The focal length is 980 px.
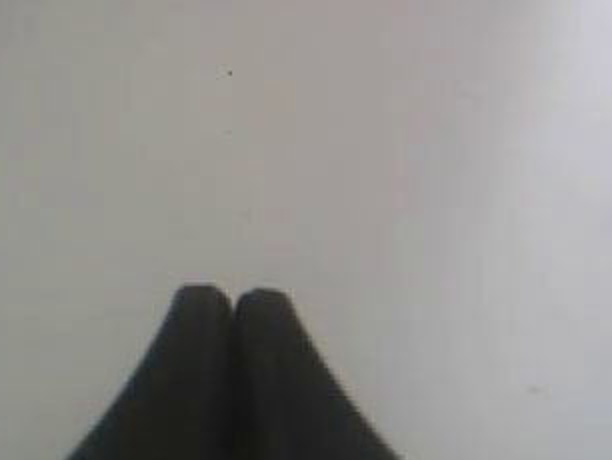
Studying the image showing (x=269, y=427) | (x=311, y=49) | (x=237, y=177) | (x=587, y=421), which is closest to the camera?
(x=269, y=427)

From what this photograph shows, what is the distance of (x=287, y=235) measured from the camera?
359mm

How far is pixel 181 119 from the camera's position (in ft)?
1.311

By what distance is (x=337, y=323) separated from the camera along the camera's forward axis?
333 millimetres

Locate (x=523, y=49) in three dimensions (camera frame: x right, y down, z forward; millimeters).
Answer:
(102, -86, 469)

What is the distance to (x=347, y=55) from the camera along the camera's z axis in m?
0.448

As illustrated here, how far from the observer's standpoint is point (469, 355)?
13.01 inches

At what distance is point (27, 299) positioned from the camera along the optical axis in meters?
0.323

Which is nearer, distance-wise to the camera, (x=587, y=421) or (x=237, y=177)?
(x=587, y=421)

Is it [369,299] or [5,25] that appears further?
[5,25]

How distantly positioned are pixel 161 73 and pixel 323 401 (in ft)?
1.130

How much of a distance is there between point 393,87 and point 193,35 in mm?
95

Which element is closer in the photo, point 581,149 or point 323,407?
point 323,407

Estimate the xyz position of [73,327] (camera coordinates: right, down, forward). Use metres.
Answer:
(-0.074, 0.031, 0.317)

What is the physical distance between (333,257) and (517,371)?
71mm

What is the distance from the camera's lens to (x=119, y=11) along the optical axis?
453mm

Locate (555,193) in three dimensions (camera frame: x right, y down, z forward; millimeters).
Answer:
(97, -15, 395)

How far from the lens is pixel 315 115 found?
41.3 centimetres

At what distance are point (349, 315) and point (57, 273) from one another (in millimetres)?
99

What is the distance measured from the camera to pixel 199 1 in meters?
0.467

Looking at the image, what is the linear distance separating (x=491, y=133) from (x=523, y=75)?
0.050 metres

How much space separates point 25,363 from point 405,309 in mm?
125

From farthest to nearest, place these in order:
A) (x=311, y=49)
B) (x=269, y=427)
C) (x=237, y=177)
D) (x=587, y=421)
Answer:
(x=311, y=49), (x=237, y=177), (x=587, y=421), (x=269, y=427)
